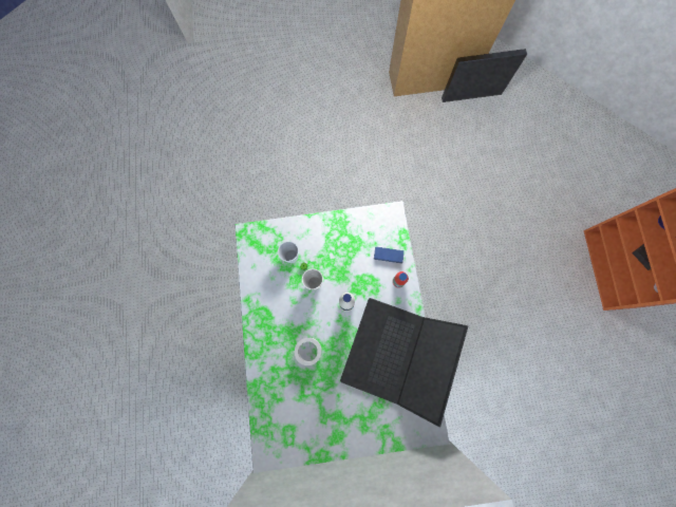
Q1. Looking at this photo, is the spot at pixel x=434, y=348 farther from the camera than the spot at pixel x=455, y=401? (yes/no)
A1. No

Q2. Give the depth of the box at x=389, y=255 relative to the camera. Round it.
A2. 1.5 m

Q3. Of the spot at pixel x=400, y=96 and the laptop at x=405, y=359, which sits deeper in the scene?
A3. The spot at pixel x=400, y=96

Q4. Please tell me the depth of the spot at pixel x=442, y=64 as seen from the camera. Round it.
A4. 2.4 m

